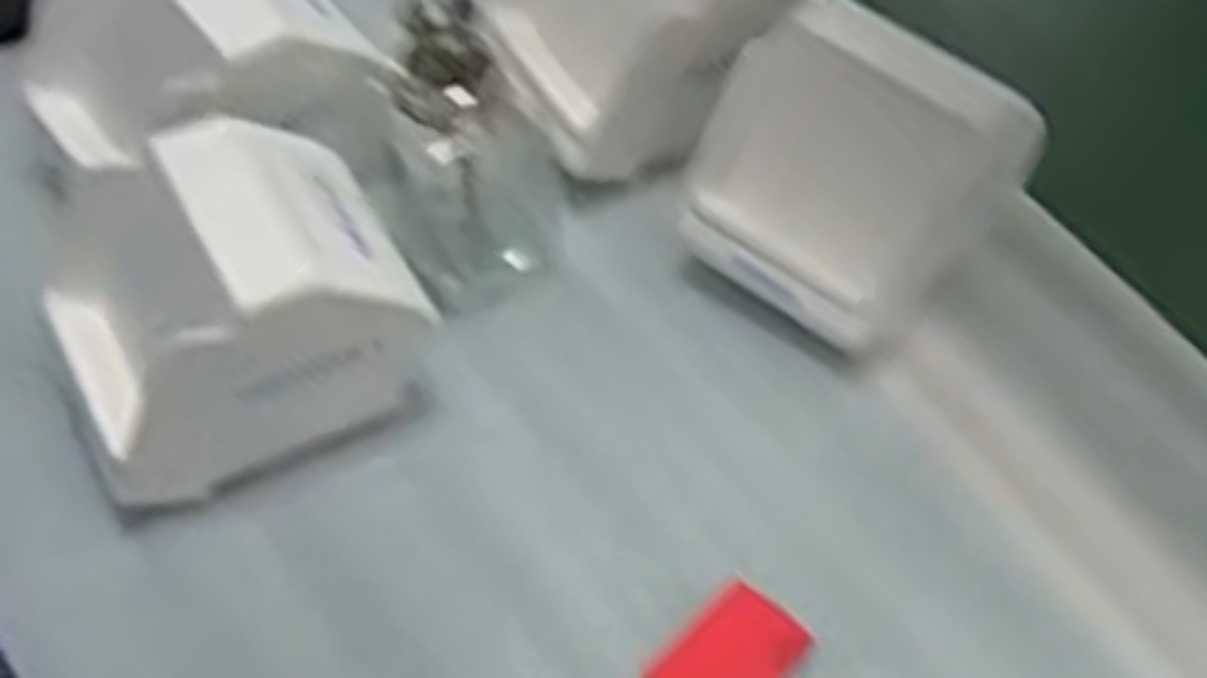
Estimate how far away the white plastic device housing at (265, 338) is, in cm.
55.3
